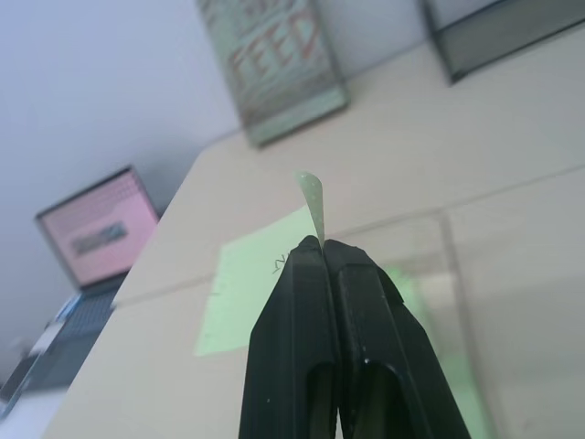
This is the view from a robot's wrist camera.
Input: How far into the scene is point (421, 267), counting from the camera? Roughly is fine.
Output: 10 inches
Input: Any idea how far point (483, 370) is from point (421, 267)? Roughly is fine.
Output: 3 inches
Input: which of the green note @ (311, 193) and point (475, 358) does the camera see from farther away
Output: point (475, 358)
Input: Can you tell how far point (445, 275) is from the camera? Roughly is fine.
Output: 10 inches
Input: Which of point (456, 348) and point (387, 310) is the camera farther from?
Output: point (456, 348)
Input: Which sits further from the lens, point (483, 370) or point (385, 279)?
Output: point (483, 370)
Input: Say how far point (475, 358) is from point (387, 310). Roughly is fine.
Output: 7 inches
